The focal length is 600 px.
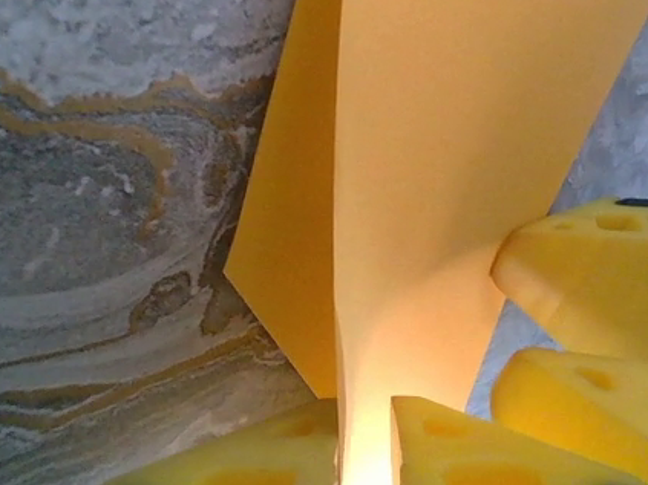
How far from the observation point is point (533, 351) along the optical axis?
0.341 feet

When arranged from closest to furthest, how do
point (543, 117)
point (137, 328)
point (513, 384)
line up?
point (137, 328)
point (513, 384)
point (543, 117)

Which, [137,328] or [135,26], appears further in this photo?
[137,328]

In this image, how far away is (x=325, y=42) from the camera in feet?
0.258

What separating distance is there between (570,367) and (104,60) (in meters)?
0.083

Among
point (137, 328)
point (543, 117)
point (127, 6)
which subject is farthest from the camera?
point (543, 117)

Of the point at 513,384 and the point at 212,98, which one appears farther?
the point at 513,384

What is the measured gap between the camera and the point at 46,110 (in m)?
0.062

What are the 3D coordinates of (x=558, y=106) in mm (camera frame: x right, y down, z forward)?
(52, -30, 130)

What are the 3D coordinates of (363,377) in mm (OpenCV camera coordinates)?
(8, 27, 123)

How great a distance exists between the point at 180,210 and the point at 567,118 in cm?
9.8

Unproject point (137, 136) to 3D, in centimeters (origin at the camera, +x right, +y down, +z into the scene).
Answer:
(-2.1, -1.2, 7.0)

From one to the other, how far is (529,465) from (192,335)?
5.0cm

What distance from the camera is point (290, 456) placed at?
0.239 feet

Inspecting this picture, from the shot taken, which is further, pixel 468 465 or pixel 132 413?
pixel 132 413

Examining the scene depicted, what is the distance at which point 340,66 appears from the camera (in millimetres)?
82

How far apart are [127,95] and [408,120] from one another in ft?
0.155

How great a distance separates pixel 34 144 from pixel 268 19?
3.1cm

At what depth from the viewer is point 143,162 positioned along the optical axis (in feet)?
0.235

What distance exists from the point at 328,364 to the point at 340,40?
0.199 feet

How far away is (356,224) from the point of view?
10.0 cm

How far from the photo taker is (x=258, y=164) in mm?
82

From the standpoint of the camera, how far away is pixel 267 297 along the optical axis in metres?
0.096
